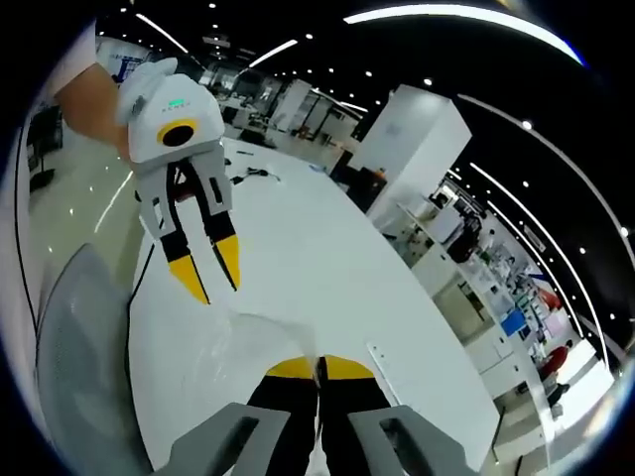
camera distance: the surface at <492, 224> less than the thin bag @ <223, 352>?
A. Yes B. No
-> B.
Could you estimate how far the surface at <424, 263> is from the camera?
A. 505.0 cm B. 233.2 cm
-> B.
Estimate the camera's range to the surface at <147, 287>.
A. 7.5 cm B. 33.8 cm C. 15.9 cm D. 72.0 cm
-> B.
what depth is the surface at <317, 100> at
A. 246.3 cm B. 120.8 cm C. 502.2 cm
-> C.
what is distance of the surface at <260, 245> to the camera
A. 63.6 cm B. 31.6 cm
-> A.
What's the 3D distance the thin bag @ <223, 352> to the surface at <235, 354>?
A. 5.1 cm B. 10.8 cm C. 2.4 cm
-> C.
